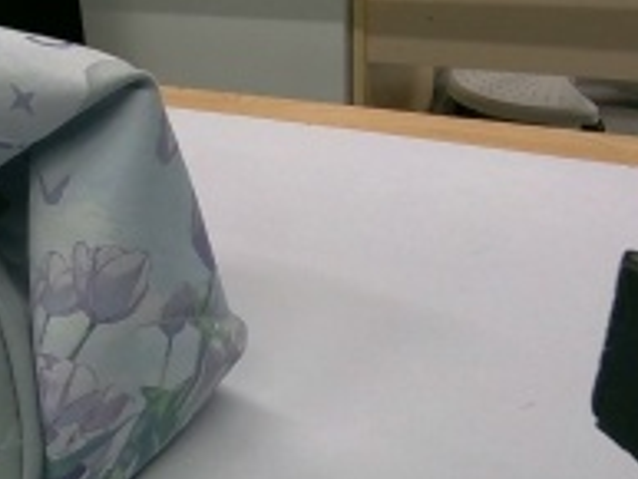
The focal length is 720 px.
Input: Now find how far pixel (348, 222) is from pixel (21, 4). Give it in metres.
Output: Taking depth into account, pixel (21, 4) and pixel (348, 222) are 1.463 m apart.
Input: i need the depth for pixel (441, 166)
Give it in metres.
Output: From the lens, pixel (441, 166) is about 0.449 m away.
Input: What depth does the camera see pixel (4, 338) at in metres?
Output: Judging by eye, pixel (4, 338) is 0.202 m from the camera.
